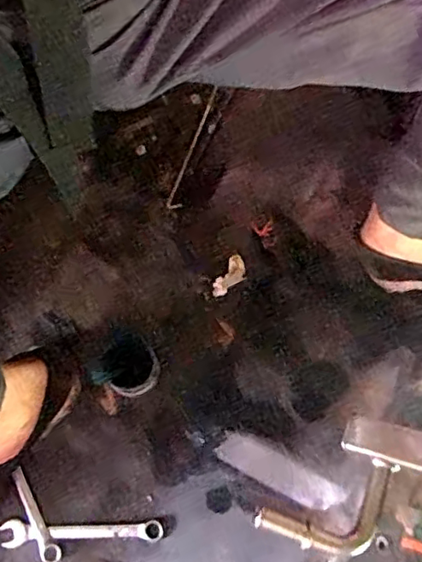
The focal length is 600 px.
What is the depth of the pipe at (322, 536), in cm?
22.6
